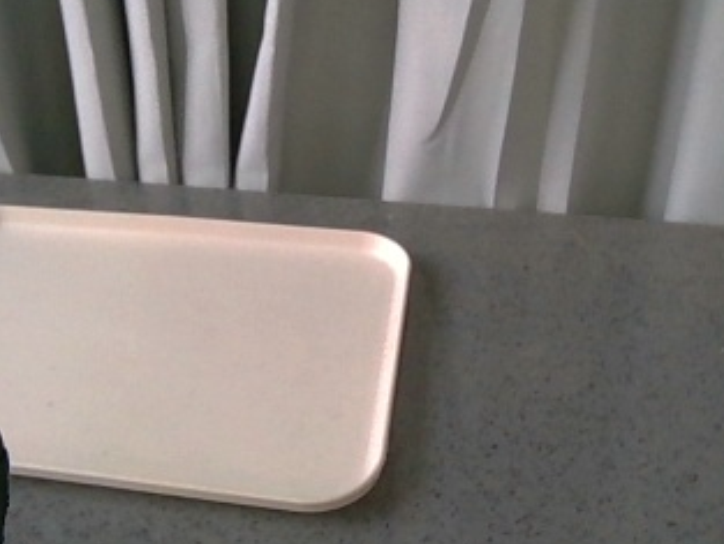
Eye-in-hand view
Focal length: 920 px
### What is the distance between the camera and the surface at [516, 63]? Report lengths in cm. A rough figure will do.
55 centimetres

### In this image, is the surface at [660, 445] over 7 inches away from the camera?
Yes

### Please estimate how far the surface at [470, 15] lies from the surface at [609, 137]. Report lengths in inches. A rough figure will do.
6 inches

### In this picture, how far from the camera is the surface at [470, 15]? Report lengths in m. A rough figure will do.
0.53 metres

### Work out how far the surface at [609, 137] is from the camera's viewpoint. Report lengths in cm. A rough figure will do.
61 centimetres

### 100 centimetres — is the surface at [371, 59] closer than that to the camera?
Yes

